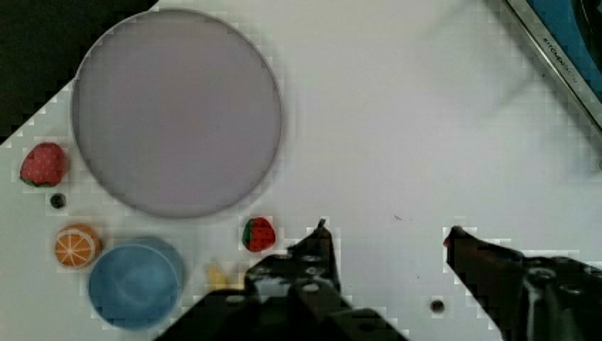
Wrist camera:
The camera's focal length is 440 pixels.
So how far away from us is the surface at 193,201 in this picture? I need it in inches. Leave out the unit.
21.3
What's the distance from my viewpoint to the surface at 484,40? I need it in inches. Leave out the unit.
21.4
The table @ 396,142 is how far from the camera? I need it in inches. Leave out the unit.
21.3
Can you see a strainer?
no
